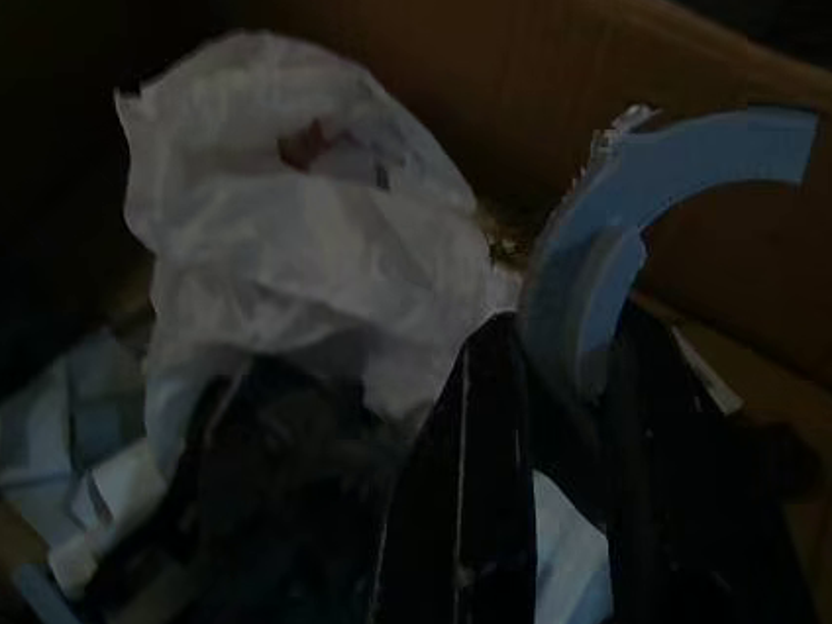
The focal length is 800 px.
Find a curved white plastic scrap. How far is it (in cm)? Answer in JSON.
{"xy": [589, 250], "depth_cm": 8.5}
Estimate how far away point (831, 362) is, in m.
0.384
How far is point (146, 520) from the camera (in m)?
0.302
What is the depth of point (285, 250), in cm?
28.6
